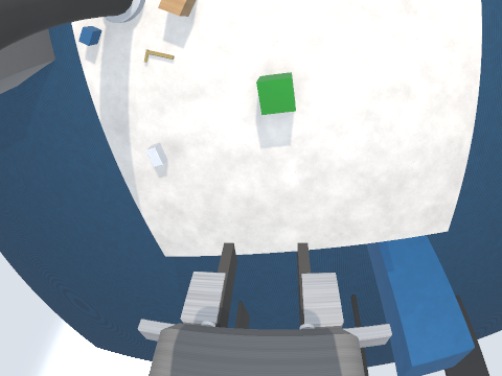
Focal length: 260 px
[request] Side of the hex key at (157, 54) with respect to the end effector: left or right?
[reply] left
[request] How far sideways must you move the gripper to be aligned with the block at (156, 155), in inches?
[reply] left by 9.2
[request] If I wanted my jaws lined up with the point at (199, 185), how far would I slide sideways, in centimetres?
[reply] left by 16.4
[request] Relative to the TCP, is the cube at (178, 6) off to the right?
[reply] no
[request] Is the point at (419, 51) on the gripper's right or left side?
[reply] right
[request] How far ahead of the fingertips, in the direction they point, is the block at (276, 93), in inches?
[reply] 11.5
